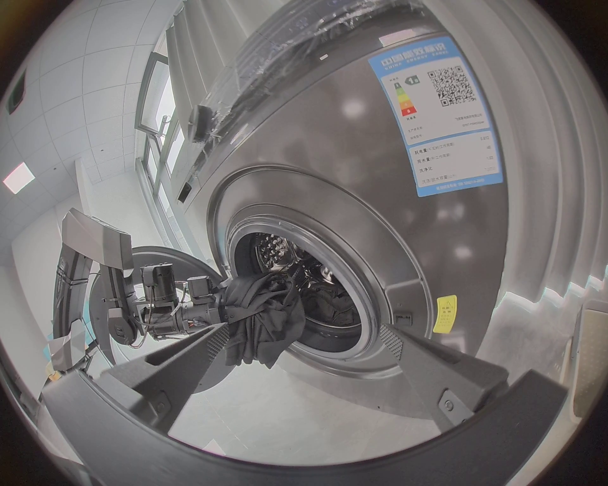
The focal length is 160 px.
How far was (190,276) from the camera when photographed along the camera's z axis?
13.61 inches

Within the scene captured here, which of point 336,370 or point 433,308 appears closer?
point 433,308

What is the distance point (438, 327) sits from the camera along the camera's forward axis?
13.2cm

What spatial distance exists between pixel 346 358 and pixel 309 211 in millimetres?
279

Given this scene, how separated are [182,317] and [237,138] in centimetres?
26.8

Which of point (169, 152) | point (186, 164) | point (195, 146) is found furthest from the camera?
point (169, 152)

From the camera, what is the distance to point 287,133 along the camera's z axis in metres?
0.14

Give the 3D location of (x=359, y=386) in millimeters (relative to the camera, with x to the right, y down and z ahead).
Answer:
(128, 335, 294)

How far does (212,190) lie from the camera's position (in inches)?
9.93

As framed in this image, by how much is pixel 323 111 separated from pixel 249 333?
12.35 inches

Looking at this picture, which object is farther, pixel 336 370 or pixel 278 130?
pixel 336 370

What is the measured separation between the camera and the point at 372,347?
0.708ft

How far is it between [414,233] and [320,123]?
11.7 centimetres

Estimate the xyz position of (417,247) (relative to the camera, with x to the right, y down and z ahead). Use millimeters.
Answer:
(93, 4, 120)

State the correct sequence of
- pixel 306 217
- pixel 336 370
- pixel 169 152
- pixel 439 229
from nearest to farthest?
pixel 439 229, pixel 306 217, pixel 336 370, pixel 169 152

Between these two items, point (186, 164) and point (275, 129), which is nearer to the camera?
point (275, 129)

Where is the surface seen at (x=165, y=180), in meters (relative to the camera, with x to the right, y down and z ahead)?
(-2.154, -0.966, 1.996)

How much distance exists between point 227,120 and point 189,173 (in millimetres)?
166

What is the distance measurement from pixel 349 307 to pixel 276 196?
1.179 feet

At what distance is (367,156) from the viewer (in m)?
0.11

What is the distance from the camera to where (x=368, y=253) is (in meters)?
0.15

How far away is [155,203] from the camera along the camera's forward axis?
268.5 centimetres

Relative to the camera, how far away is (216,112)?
0.16 m
